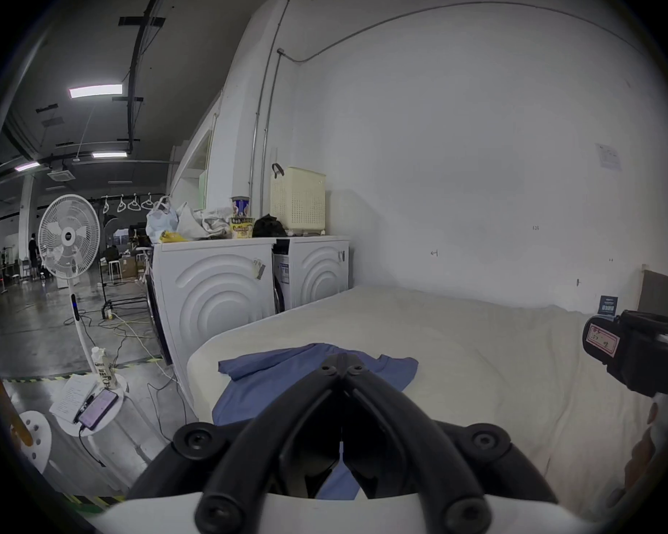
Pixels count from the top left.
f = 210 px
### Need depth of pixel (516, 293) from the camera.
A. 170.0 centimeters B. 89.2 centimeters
B. 89.2 centimeters

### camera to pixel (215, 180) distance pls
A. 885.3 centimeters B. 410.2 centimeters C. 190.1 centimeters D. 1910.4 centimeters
C. 190.1 centimeters

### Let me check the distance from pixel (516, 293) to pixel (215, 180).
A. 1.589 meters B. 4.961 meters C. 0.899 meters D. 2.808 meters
D. 2.808 meters

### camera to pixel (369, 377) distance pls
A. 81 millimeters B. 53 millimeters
A. 81 millimeters

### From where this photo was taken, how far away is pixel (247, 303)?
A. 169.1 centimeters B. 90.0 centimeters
B. 90.0 centimeters

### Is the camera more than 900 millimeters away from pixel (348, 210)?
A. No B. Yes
B. Yes

